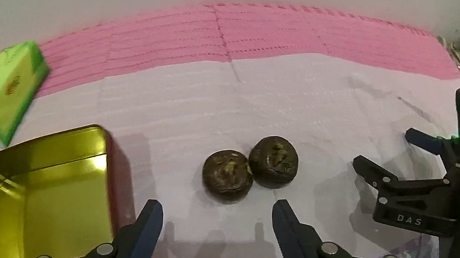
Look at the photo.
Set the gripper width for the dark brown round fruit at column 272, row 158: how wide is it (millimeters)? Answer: 40 mm
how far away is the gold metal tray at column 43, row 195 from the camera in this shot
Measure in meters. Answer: 0.170 m
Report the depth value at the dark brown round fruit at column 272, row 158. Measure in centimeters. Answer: 17.4 cm
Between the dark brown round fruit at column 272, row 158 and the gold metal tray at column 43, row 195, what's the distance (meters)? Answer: 0.214 m
